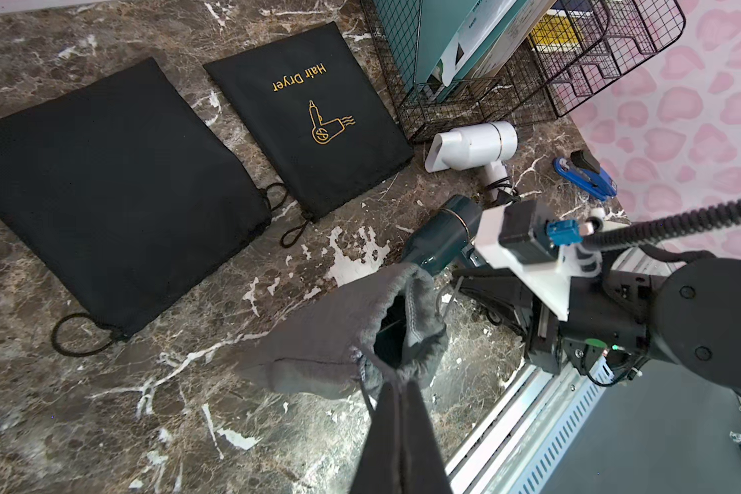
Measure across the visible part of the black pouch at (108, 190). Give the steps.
True span ≈ 24.1 cm
Edge pixels: (52, 100), (177, 298)
Apparent span = √((177 − 52)² + (298 − 100)²) = 234 px
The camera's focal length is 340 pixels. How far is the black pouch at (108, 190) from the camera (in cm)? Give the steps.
Depth = focal length × true span ÷ apparent span = 340 × 24.1 ÷ 234 = 35.0 cm
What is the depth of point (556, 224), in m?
0.207
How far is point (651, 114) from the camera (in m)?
0.711
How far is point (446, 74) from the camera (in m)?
0.497
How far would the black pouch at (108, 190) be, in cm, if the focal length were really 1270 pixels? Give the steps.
Depth = focal length × true span ÷ apparent span = 1270 × 24.1 ÷ 234 = 130.8 cm
